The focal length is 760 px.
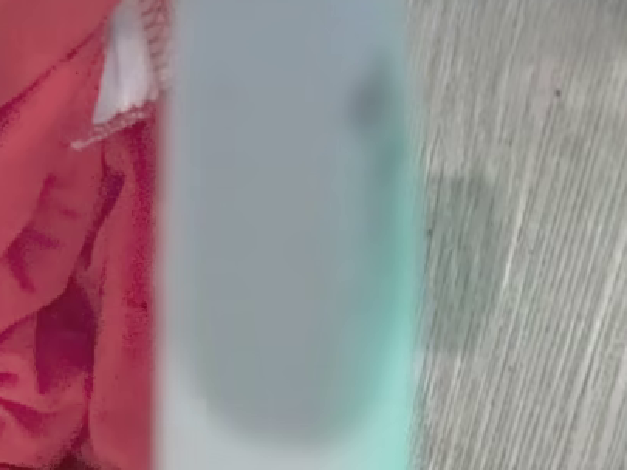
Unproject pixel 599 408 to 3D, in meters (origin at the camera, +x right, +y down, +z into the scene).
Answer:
(0.076, 0.047, 0.213)

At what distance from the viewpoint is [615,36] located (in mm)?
203

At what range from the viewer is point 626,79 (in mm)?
204

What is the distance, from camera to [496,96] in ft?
0.680

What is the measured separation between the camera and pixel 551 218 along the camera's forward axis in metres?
0.209

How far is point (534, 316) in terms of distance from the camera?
0.696ft

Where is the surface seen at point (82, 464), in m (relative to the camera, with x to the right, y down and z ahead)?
(-0.062, 0.061, 0.194)

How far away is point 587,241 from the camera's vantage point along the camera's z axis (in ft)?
0.686

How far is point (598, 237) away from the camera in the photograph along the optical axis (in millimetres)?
208

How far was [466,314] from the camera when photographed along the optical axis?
21.4 cm

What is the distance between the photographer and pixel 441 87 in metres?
0.208

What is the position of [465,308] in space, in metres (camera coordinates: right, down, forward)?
(0.040, 0.020, 0.214)
